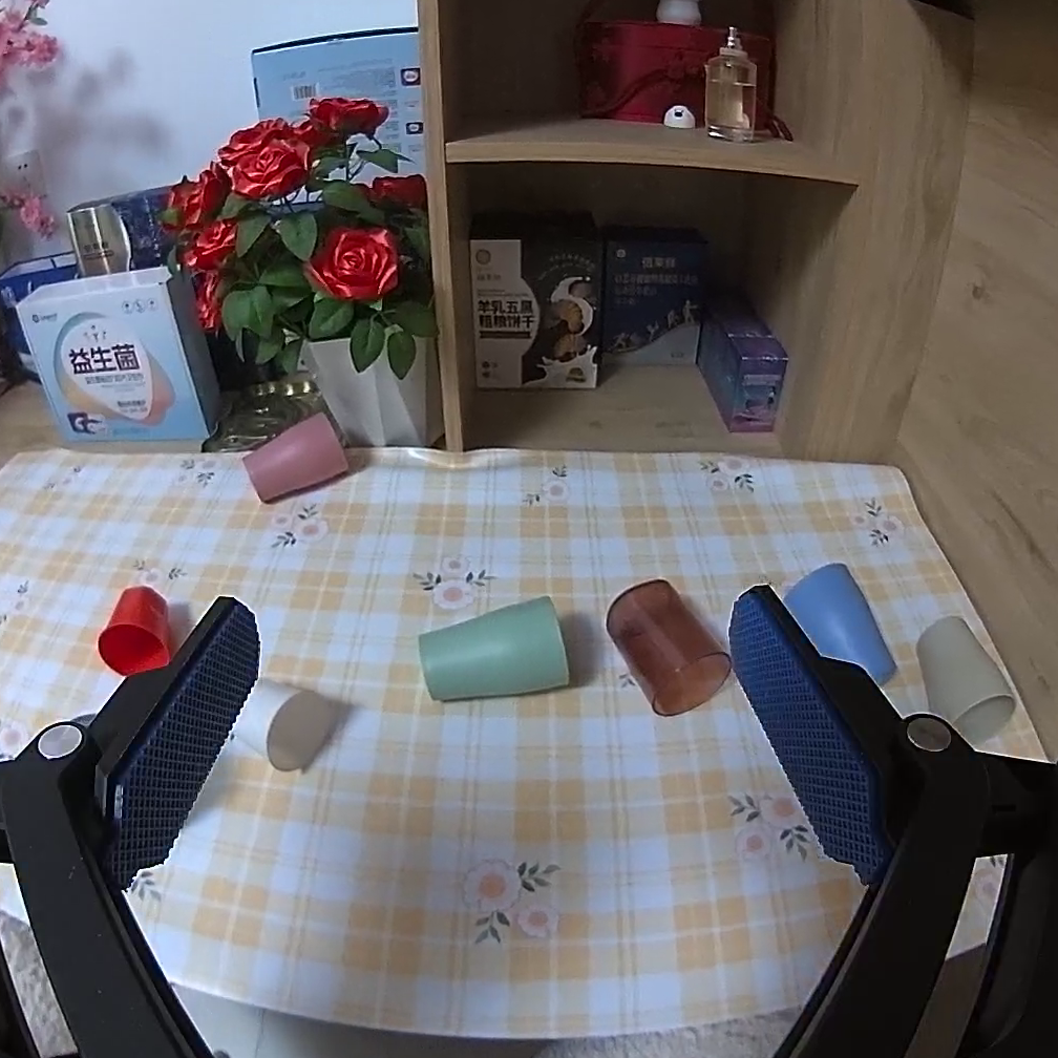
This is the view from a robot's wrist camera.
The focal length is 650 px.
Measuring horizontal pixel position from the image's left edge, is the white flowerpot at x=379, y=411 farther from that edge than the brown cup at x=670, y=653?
no

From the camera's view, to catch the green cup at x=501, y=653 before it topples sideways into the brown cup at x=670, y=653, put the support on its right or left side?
right

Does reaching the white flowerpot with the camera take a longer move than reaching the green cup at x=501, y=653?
yes

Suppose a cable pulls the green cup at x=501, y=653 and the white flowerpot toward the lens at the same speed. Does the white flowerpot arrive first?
no

